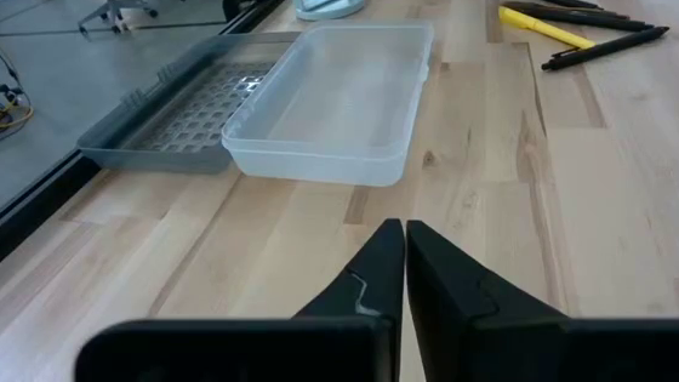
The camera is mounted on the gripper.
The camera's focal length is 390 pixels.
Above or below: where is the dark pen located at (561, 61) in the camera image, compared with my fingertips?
above
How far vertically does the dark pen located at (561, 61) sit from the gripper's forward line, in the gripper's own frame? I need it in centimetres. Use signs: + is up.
3.1
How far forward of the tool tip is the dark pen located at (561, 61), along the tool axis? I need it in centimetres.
20.2
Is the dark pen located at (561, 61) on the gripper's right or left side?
right
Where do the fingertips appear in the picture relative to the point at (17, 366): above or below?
above
